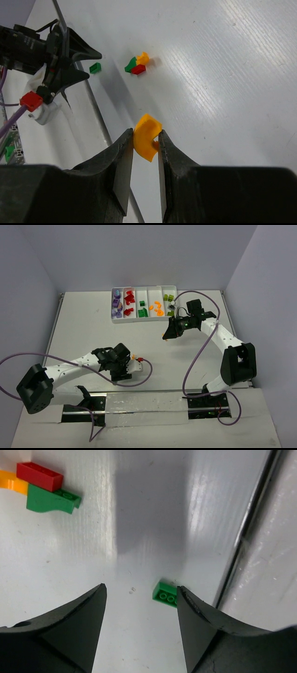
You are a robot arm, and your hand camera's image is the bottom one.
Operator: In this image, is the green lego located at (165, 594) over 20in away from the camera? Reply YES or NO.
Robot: NO
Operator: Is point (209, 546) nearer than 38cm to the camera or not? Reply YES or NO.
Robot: YES
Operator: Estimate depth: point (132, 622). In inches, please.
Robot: roughly 8.6in
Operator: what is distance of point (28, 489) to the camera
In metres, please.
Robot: roughly 0.132m
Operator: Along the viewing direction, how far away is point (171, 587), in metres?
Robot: roughly 0.186m
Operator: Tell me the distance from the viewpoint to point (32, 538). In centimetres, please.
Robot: roughly 16.9cm
